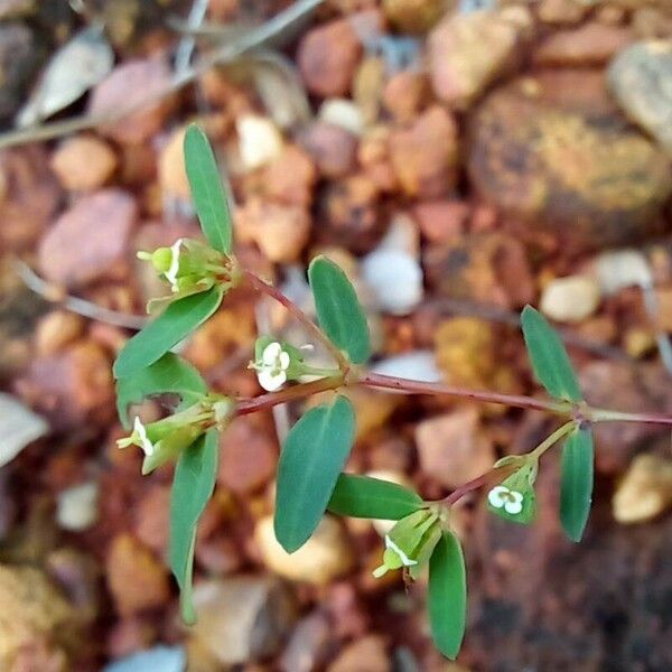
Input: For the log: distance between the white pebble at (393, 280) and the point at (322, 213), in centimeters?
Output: 1.0 centimetres
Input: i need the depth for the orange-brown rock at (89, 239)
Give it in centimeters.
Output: 14.8 centimetres
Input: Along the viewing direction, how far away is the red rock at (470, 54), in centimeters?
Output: 14.4 centimetres
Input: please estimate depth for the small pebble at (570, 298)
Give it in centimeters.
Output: 14.0 centimetres
